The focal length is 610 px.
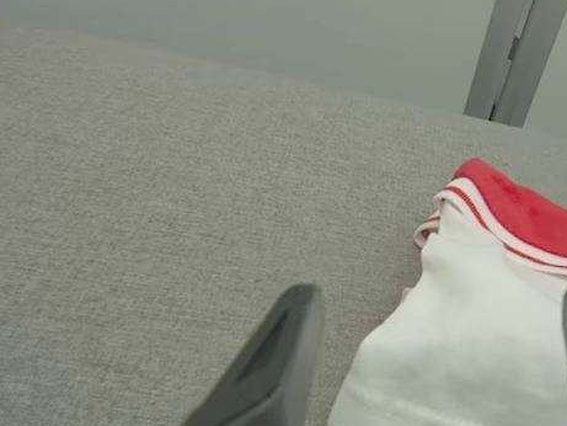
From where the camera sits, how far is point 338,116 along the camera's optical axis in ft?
1.173

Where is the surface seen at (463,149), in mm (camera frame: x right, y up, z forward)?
(104, 38, 339)

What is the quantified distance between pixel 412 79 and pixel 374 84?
4.3 cm

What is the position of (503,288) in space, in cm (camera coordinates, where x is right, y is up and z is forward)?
(7.2, -2.4, 18.7)

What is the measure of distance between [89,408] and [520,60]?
24.09 inches

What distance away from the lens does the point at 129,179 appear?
275 millimetres

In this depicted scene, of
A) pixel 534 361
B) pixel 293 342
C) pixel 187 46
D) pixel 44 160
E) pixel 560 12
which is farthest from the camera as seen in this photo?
pixel 187 46

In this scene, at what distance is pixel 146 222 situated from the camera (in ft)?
0.827

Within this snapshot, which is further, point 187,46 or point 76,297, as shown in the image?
point 187,46

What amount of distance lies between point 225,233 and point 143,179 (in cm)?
5.0

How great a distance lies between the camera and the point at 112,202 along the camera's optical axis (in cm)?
26.1

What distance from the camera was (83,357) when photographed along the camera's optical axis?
0.647 ft

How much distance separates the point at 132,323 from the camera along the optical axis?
0.687ft

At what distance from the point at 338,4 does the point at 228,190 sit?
0.436 m

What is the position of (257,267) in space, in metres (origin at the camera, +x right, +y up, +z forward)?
(-0.009, -0.021, 0.235)

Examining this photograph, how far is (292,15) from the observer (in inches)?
26.19

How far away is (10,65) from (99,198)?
0.143m

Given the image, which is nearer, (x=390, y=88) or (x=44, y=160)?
(x=44, y=160)

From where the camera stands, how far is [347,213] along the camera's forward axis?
10.57 inches

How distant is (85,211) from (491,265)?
157 mm

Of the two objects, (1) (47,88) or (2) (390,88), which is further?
(2) (390,88)

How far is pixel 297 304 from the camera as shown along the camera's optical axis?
98 millimetres

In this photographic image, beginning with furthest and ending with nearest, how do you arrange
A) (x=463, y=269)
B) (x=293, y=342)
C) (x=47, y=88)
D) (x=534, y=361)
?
1. (x=47, y=88)
2. (x=463, y=269)
3. (x=534, y=361)
4. (x=293, y=342)
